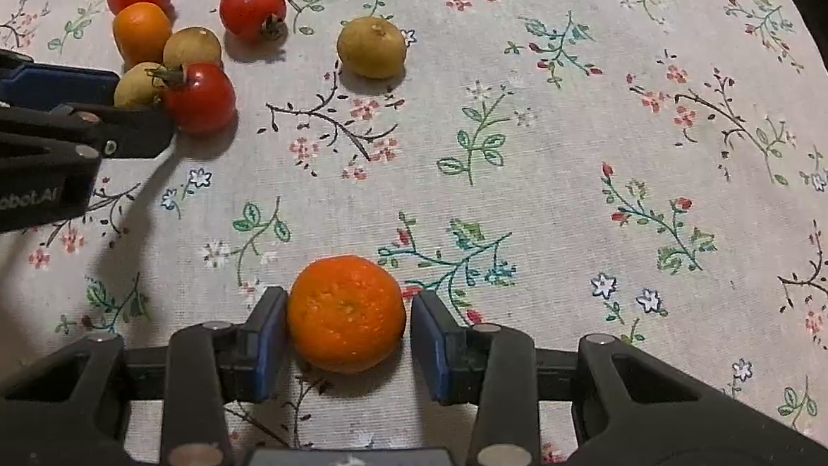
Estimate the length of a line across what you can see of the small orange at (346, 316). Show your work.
Real size ≈ 3.2 cm
Edge pixels: (346, 254), (346, 374)
Size in pixels = 374 − 254 = 120 px
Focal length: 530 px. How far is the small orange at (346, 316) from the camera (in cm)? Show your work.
Depth = focal length × real size ÷ size in pixels = 530 × 3.2 ÷ 120 = 14.1 cm
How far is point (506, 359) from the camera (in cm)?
8.5
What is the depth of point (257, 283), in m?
0.18
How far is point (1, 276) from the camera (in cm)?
19.1
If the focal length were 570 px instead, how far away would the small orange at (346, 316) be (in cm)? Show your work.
Depth = focal length × real size ÷ size in pixels = 570 × 3.2 ÷ 120 = 15.2 cm
